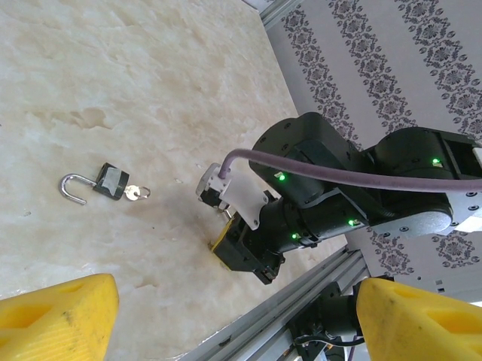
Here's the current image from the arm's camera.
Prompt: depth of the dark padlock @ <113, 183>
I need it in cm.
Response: ~30.9 centimetres

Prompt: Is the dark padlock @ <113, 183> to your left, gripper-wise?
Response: Yes

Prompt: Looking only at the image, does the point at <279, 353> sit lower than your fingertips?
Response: Yes

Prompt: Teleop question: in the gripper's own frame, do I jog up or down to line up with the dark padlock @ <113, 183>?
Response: Down

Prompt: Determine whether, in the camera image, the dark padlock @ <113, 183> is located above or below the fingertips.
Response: Above

